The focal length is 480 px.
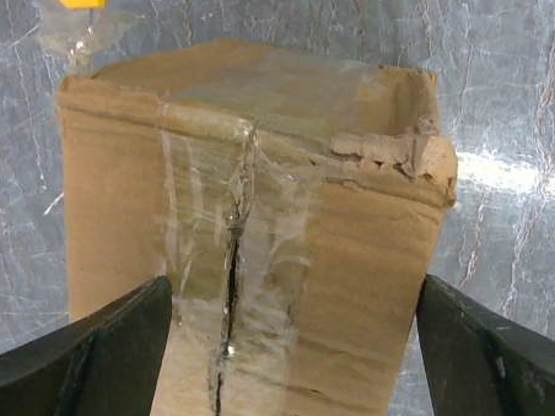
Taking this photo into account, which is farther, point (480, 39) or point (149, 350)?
point (480, 39)

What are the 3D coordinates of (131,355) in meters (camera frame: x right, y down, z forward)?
(-0.035, 0.035, 0.115)

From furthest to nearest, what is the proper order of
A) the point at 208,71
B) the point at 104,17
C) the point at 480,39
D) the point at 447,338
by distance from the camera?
the point at 104,17 > the point at 480,39 > the point at 208,71 > the point at 447,338

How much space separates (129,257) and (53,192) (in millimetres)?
194

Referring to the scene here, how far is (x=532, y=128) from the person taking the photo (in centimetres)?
24.0

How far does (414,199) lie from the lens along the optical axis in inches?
4.73

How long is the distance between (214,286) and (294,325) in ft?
0.087

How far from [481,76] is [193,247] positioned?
176 mm

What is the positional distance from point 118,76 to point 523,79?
7.52 inches

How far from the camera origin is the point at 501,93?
0.779ft

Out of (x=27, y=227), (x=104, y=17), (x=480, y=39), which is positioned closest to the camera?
(x=480, y=39)

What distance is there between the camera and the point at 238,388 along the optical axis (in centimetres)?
15.4

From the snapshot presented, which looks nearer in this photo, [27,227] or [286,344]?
[286,344]

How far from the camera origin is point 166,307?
0.145 m

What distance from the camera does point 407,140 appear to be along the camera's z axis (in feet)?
0.389

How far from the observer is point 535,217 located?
0.255 m

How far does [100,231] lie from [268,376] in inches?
2.71

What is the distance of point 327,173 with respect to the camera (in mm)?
123

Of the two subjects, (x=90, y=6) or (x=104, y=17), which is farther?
(x=104, y=17)

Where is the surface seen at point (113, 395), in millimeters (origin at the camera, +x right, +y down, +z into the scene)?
(-36, 41, 104)

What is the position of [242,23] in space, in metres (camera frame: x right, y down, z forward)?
(-0.018, -0.095, 0.252)

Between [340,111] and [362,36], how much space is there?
119 mm

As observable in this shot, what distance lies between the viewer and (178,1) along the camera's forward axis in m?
0.255
